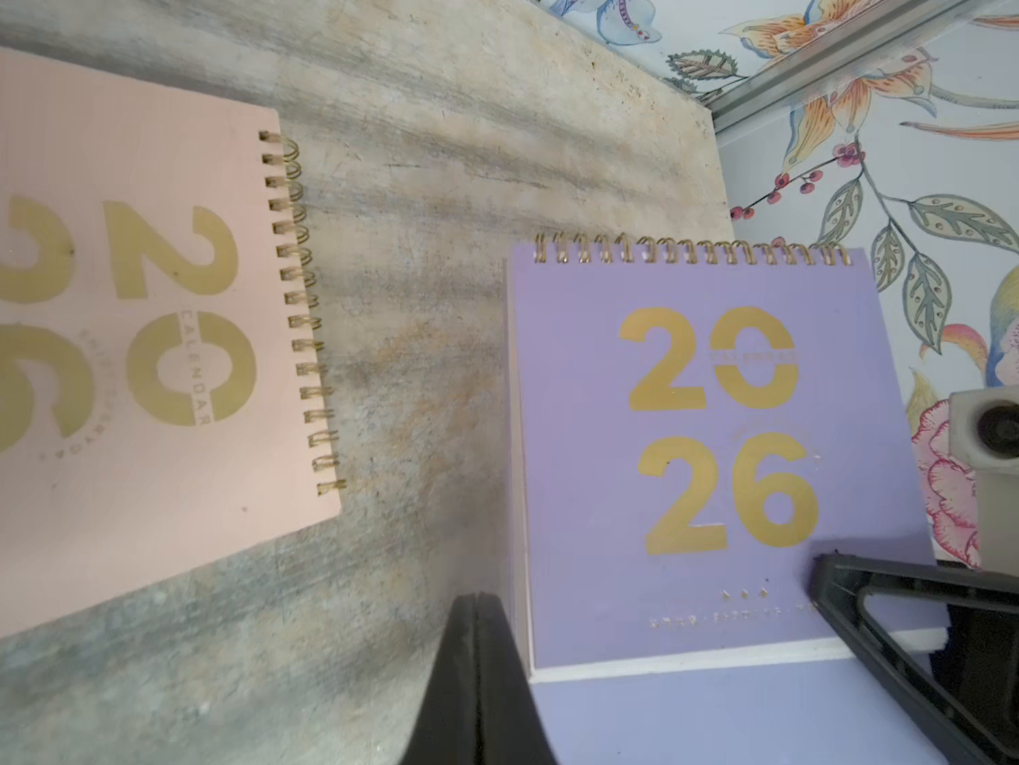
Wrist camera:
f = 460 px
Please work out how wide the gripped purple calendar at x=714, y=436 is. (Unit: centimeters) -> 13.8 cm
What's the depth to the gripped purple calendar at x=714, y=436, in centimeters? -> 15.9 cm
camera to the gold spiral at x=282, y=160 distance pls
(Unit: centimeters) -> 18.1 cm
